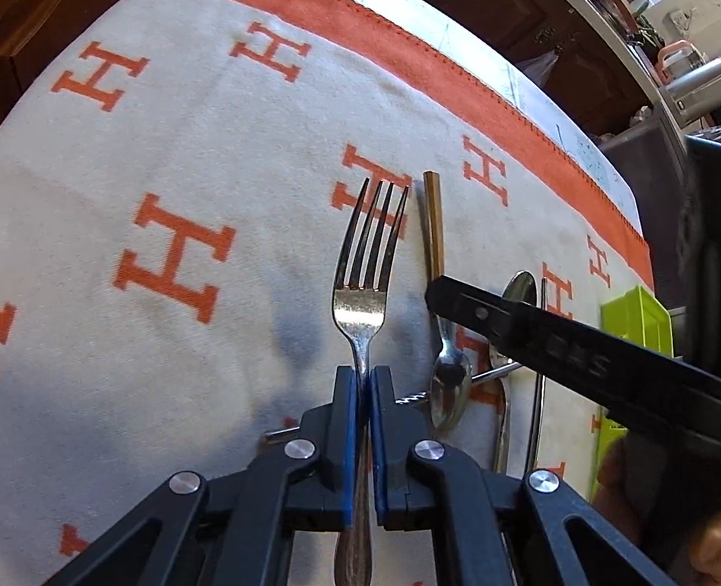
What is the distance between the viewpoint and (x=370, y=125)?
211 millimetres

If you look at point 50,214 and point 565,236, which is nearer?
point 50,214

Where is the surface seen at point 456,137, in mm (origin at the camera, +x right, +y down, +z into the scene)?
(71, -115, 249)

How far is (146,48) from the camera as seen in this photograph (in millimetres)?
151

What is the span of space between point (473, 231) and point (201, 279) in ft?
0.554

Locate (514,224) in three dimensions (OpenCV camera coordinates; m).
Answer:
(0.115, -0.051, 0.256)

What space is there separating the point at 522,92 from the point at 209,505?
17.76 inches

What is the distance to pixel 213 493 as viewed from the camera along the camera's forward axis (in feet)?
0.227

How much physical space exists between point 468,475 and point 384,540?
119 millimetres

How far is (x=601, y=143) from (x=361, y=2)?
98.7cm

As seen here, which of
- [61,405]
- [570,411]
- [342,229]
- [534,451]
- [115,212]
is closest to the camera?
[61,405]

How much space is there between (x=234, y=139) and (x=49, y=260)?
10.8 cm

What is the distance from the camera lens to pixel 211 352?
141mm

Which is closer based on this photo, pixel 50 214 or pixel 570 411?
pixel 50 214

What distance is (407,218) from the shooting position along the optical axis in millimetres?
206

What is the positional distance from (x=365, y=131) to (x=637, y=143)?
1014 millimetres

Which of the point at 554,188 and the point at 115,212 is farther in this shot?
the point at 554,188

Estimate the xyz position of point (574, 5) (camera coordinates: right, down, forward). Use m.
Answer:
(0.509, -0.670, 0.549)

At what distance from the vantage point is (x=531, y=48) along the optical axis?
0.710m

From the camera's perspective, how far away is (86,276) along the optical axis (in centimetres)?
12.1

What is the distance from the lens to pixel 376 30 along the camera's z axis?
0.799 ft

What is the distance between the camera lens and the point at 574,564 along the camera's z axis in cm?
4.3

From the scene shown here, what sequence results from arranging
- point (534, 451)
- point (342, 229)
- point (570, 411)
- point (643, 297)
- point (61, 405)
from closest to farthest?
point (61, 405)
point (342, 229)
point (534, 451)
point (570, 411)
point (643, 297)
